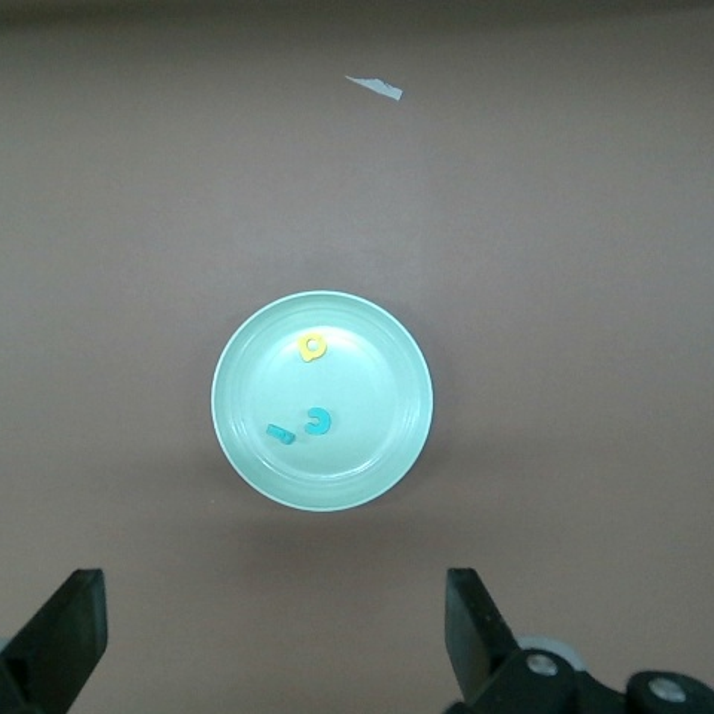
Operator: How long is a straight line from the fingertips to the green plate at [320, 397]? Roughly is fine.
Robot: It's 15 in.
